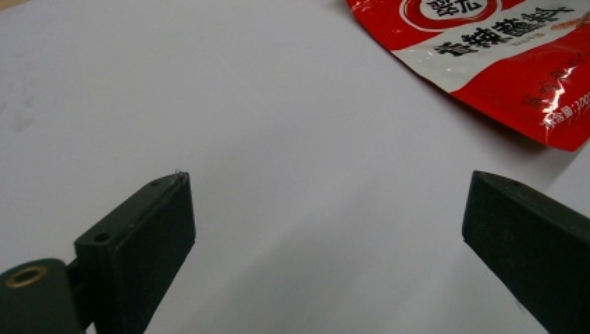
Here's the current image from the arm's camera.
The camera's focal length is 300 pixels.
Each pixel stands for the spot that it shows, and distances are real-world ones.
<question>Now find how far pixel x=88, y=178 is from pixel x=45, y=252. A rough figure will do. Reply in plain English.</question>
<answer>Approximately 4 cm.</answer>
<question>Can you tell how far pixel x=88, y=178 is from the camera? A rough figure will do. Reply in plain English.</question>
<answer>I'd say 17 cm.</answer>
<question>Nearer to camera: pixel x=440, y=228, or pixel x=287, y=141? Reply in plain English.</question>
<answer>Pixel x=440, y=228 is nearer the lens.</answer>
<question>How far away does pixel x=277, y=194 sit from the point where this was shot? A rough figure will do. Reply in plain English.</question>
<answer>Close to 16 cm.</answer>
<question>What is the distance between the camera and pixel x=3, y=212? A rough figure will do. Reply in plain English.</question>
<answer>Maybe 16 cm.</answer>
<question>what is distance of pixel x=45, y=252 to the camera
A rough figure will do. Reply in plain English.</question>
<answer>About 15 cm.</answer>
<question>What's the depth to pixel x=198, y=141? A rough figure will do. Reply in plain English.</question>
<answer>The camera is 18 cm from pixel x=198, y=141.</answer>
